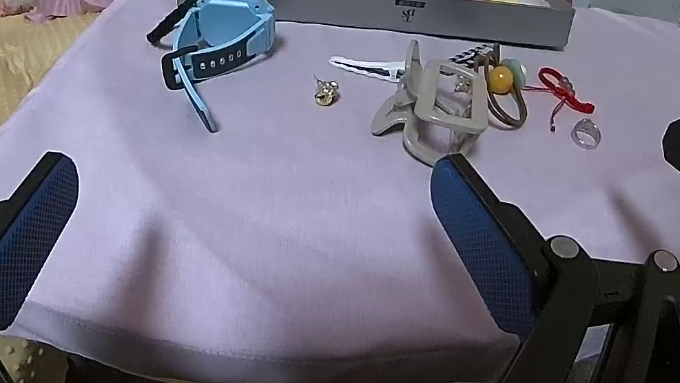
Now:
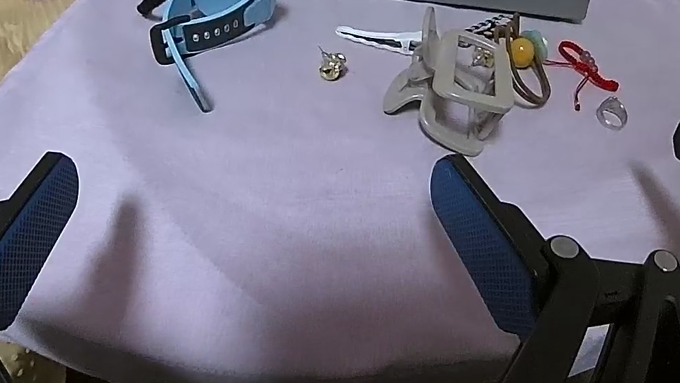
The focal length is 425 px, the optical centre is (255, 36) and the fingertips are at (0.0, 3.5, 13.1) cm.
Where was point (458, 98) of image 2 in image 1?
[439, 121]
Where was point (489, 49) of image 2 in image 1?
[468, 77]
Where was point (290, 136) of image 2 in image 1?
[288, 156]
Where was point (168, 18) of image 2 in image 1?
[178, 47]
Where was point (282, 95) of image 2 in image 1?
[281, 119]
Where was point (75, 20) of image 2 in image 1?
[88, 48]
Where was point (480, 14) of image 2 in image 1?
[465, 43]
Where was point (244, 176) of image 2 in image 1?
[248, 191]
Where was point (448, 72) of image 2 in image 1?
[430, 98]
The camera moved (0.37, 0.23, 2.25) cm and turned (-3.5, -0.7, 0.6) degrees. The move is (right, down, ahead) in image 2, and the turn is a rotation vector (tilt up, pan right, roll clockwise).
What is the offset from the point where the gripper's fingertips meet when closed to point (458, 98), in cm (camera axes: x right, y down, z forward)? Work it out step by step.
In image 1: (439, 121)
Lens distortion: too large to triangulate
Estimated depth ≈ 15.3 cm
Right of the camera ≈ 8.0 cm
Down from the camera ≈ 2.4 cm
From the fingertips = (right, down, depth) − fingertips = (8.0, 2.4, 15.3) − (0.0, 3.5, 13.1) = (8.0, -1.1, 2.2) cm
Between the fingers? no
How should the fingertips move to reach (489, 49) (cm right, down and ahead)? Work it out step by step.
In image 1: (468, 77)
Lens distortion: too large to triangulate
Estimated depth ≈ 18.8 cm
Right of the camera ≈ 11.6 cm
Down from the camera ≈ 0.6 cm
From the fingertips = (right, down, depth) − fingertips = (11.6, 0.6, 18.8) − (0.0, 3.5, 13.1) = (11.6, -2.9, 5.7) cm
Between the fingers? no
